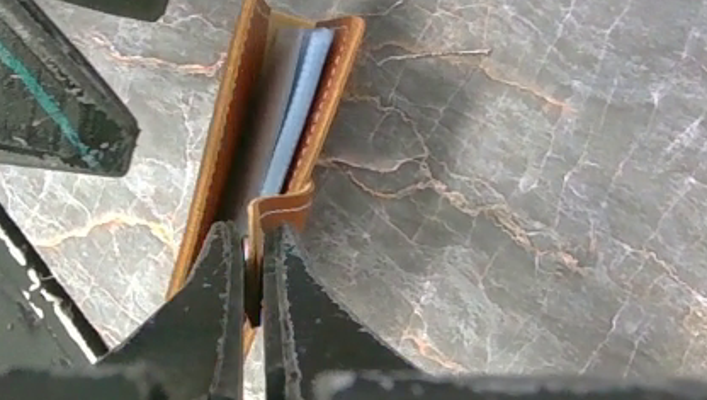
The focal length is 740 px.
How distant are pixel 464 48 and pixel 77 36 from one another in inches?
5.95

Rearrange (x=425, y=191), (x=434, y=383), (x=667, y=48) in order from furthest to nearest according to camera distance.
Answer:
(x=425, y=191) → (x=667, y=48) → (x=434, y=383)

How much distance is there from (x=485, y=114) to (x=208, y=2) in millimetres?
106

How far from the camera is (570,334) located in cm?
22.2

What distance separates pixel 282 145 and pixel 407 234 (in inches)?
2.84

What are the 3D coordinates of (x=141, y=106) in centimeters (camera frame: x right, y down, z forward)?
(-7.9, -3.5, 26.7)

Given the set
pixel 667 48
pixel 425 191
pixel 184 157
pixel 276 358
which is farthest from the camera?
pixel 184 157

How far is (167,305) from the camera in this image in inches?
3.85

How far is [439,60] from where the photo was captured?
0.231 meters

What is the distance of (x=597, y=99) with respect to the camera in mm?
217

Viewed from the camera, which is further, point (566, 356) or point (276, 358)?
point (566, 356)

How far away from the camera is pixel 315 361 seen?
8.2 cm

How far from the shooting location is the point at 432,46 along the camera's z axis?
23.2 cm

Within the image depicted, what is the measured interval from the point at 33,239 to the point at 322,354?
238 mm

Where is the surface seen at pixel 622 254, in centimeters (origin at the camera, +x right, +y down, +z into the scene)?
(7.4, 1.5, 21.7)

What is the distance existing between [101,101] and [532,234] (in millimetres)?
136

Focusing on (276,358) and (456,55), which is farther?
(456,55)

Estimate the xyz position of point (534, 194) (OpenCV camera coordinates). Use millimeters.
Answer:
(52, -2, 224)

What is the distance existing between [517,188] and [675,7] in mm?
65

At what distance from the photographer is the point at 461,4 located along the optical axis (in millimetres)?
228

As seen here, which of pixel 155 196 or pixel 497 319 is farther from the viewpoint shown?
pixel 155 196

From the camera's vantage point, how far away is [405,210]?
236mm

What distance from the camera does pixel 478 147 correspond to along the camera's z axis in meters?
0.228
